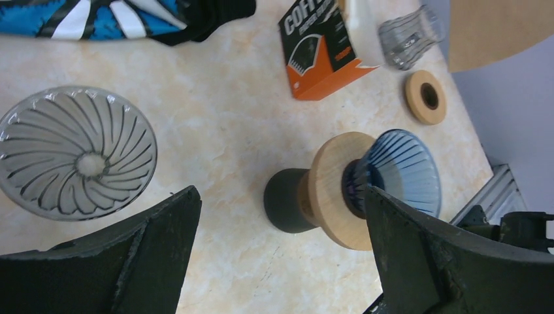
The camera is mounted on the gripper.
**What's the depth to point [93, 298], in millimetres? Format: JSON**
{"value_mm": 66}

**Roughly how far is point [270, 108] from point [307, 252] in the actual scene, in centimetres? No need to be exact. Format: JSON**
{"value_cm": 22}

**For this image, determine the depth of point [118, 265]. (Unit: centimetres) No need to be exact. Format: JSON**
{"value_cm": 8}

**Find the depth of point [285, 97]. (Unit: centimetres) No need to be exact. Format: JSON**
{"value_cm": 44}

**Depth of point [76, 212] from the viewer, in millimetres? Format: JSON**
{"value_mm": 218}

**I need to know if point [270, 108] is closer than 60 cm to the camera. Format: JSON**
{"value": true}

